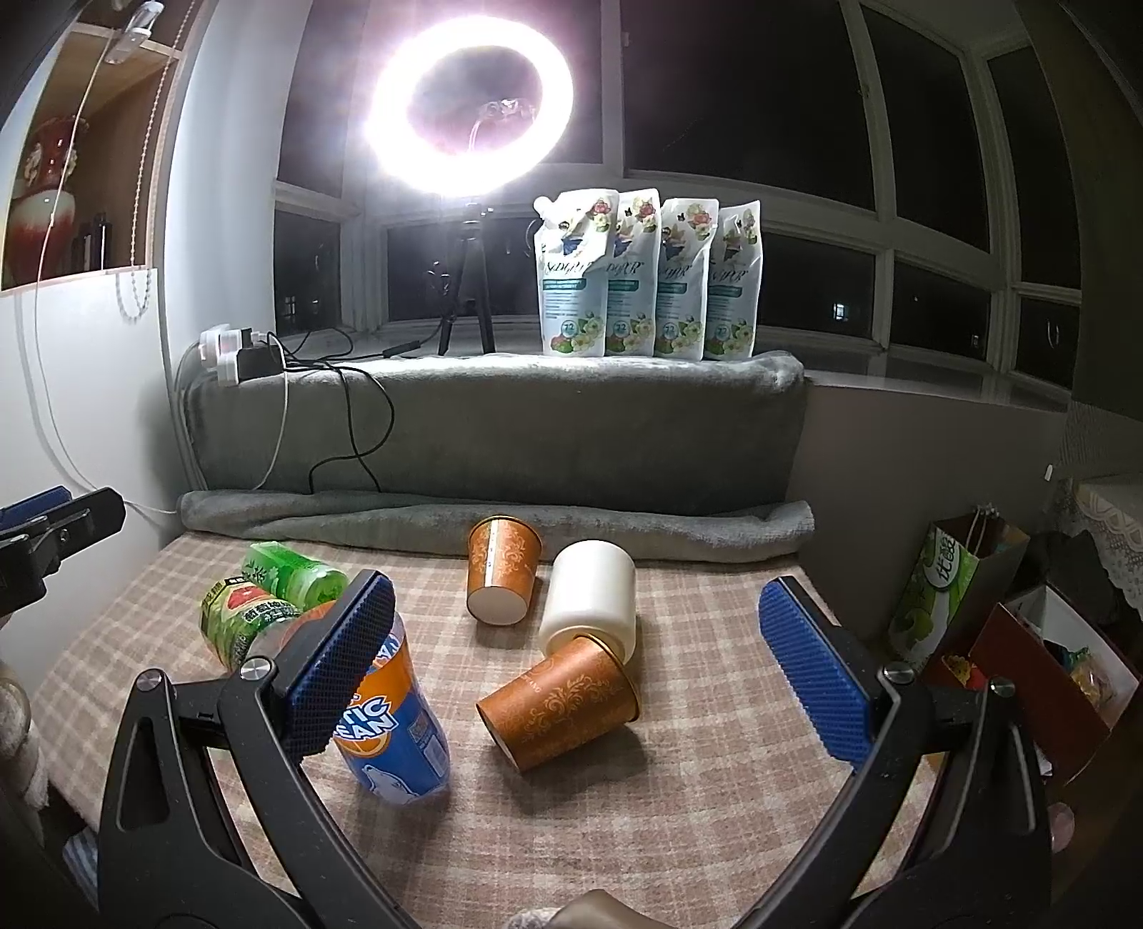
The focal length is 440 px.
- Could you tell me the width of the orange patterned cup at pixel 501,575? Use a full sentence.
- The orange patterned cup at pixel 501,575 is roughly 5.9 cm across.
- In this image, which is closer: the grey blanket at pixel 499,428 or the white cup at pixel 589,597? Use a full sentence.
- Of the grey blanket at pixel 499,428 and the white cup at pixel 589,597, the shallower in depth is the white cup.
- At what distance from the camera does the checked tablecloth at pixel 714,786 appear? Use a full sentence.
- The distance between the camera and the checked tablecloth at pixel 714,786 comes out to 20.2 cm.
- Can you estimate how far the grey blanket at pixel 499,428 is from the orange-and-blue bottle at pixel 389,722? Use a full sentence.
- The real-world distance between the orange-and-blue bottle at pixel 389,722 and the grey blanket at pixel 499,428 is approximately 33.0 cm.
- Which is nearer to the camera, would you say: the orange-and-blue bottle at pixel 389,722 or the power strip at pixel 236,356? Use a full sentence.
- Depth-wise, of the orange-and-blue bottle at pixel 389,722 and the power strip at pixel 236,356, the nearer is the orange-and-blue bottle.
